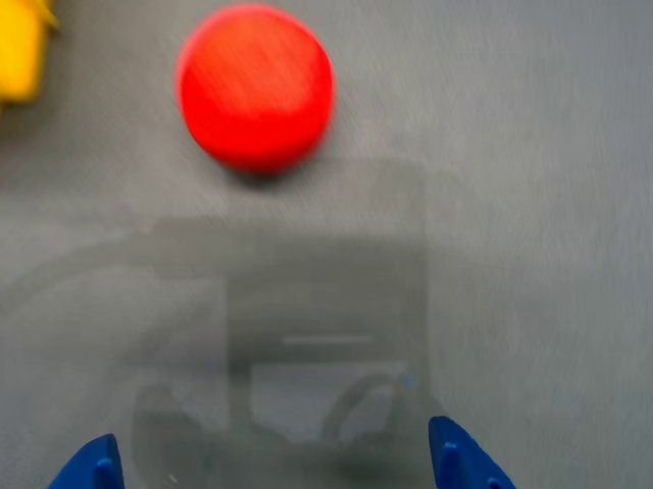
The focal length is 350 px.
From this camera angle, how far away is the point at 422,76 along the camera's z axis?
0.436 ft

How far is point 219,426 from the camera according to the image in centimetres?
12.6

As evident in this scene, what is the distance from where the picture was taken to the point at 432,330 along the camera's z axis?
130 millimetres

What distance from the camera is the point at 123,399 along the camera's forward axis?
125 mm

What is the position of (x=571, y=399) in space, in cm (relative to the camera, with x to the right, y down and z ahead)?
(9.2, 5.6, 13.1)

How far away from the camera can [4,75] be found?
4.30 inches

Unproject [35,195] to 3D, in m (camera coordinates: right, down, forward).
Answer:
(-0.103, -0.019, 0.126)

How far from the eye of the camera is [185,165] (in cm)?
12.8

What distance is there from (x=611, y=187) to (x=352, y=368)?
12.0 cm

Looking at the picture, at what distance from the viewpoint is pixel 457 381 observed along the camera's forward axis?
129 mm

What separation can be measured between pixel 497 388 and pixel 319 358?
6.6 centimetres

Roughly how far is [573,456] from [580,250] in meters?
0.08

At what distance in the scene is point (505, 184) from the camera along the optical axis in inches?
5.23

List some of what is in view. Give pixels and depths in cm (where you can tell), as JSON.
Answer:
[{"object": "red ball", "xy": [256, 87]}, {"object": "yellow bin", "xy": [21, 52], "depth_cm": 11.3}]

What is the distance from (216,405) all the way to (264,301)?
0.04 meters
